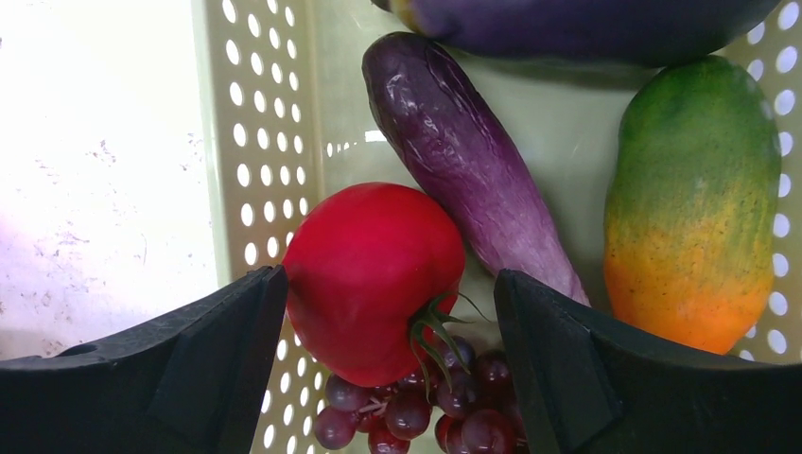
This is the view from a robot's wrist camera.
Quick one: left or right to line the gripper up with the long purple eggplant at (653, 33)?
right

Considering only the image's vertical axis, to reach the long purple eggplant, which way does the red tomato at (374, 259) need to move?
up

Along the horizontal axis of the image, is the red tomato at (374, 259) left or right of the long purple eggplant?
left

